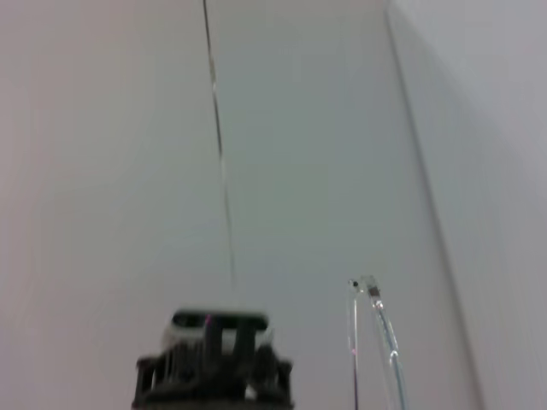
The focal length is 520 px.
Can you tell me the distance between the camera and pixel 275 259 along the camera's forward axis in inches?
31.90

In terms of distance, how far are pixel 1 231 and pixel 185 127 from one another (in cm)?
31.1

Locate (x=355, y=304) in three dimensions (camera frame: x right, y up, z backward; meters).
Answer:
(0.119, -0.152, -0.801)

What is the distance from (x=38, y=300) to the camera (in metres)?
0.743

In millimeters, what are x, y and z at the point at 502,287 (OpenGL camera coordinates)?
(298, -108, -695)

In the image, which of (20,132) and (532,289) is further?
(20,132)

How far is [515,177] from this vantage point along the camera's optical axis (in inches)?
25.70

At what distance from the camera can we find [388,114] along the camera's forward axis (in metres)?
0.897

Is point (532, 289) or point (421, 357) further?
point (421, 357)

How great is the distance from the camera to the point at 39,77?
0.826 meters

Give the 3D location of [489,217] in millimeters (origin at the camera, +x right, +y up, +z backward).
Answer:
(287, -15, -713)

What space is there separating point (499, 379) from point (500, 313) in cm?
9.5

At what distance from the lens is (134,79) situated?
843 millimetres

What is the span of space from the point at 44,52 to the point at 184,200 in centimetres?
32.9

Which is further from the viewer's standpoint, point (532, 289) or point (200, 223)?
point (200, 223)

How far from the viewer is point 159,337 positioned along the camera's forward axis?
2.475 feet

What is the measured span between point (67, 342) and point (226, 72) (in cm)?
48.6

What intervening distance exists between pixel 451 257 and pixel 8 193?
68.5 cm

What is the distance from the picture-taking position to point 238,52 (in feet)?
2.886

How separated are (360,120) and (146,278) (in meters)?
0.438

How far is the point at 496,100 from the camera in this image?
68.1 centimetres
